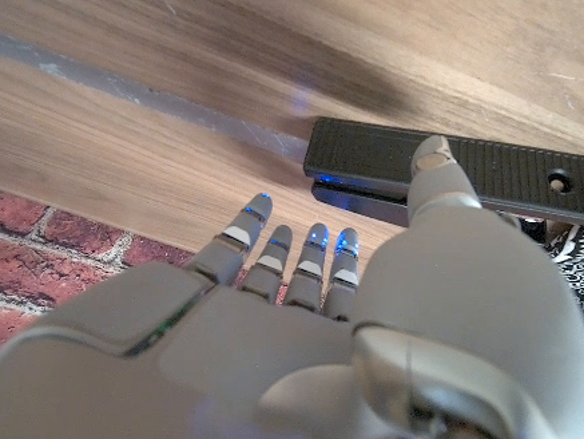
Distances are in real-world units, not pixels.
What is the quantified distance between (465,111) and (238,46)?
0.405 feet

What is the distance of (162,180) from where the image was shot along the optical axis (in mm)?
298

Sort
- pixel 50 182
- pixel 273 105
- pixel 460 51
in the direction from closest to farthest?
1. pixel 460 51
2. pixel 273 105
3. pixel 50 182

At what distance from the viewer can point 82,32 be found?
0.191 meters

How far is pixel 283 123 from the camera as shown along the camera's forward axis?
19.6cm

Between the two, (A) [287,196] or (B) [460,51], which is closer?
(B) [460,51]

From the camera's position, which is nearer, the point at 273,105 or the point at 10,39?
the point at 273,105

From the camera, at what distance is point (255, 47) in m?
0.162

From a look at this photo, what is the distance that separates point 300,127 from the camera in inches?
7.64

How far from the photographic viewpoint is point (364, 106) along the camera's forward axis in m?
0.167

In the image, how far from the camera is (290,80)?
0.558 ft

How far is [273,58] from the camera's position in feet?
0.536

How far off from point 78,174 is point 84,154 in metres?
0.048

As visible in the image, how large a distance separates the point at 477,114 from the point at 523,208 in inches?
2.00

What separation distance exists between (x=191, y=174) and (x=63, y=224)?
26.6 centimetres

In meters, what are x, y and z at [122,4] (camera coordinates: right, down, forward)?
(-0.084, -0.100, 0.168)

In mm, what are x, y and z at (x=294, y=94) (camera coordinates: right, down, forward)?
(3, -66, 176)

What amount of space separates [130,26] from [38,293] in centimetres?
35.5

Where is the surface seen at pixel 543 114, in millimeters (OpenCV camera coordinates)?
(126, -49, 137)

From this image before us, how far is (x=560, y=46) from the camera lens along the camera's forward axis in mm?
114

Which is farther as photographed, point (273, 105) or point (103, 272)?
point (103, 272)

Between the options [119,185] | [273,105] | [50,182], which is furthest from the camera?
[50,182]

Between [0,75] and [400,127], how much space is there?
0.282 meters
